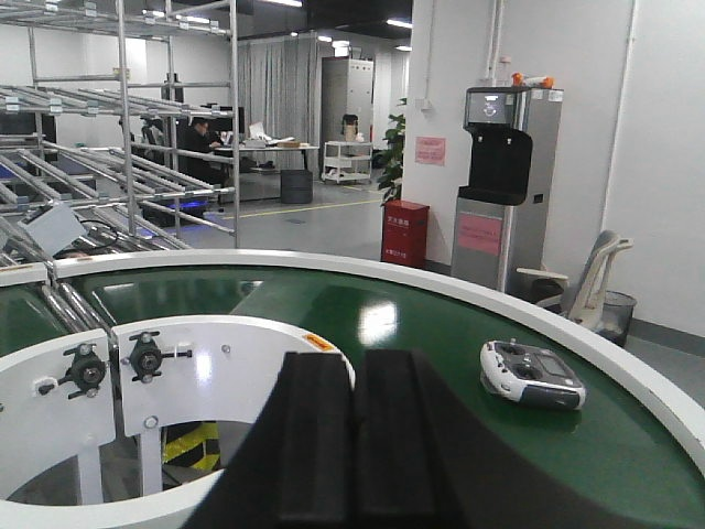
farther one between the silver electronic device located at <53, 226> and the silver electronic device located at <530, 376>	The silver electronic device located at <53, 226>.
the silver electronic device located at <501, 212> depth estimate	302.0 centimeters.
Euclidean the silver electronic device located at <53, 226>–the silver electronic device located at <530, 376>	158.4 centimeters.
